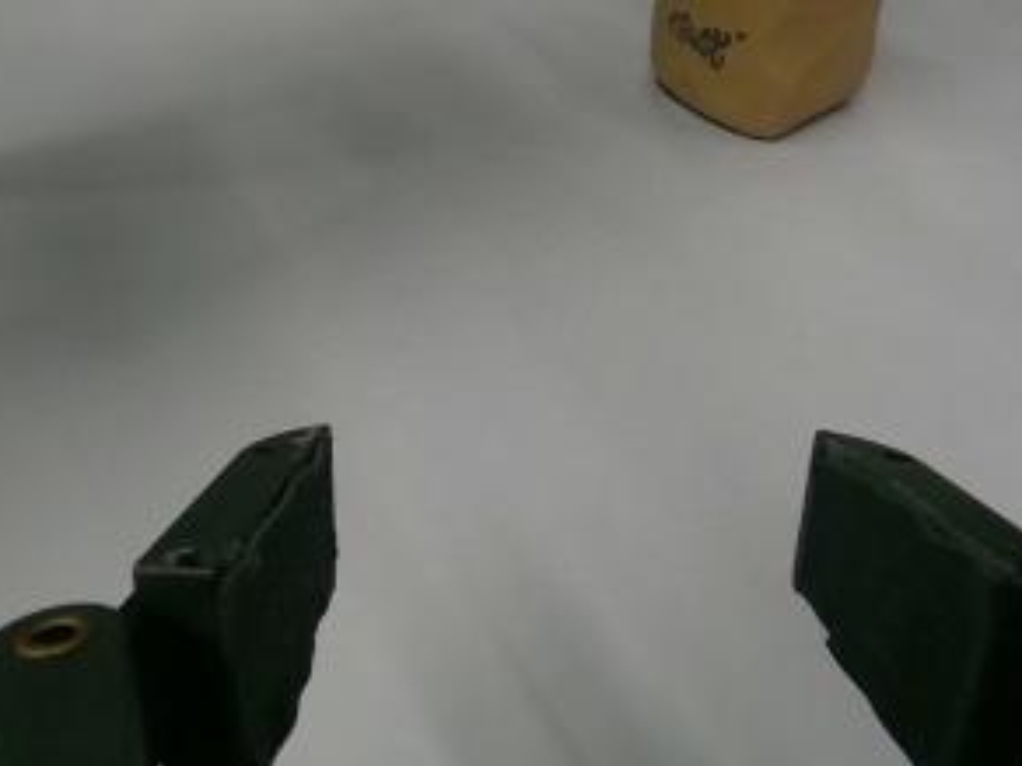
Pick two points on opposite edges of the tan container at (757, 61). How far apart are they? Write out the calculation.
Real span ≈ 7.7 cm
Edges: (656, 69), (866, 69)
Span in pixels = 866 - 656 = 210 px
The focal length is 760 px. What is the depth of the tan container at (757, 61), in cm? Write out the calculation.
Depth = focal length × real span / span in pixels = 760 × 7.7 / 210 = 27.9 cm
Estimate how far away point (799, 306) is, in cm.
23.6
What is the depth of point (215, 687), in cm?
7.0
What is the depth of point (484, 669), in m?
0.179
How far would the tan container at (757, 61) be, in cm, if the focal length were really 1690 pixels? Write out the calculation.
Depth = focal length × real span / span in pixels = 1690 × 7.7 / 210 = 62.0 cm
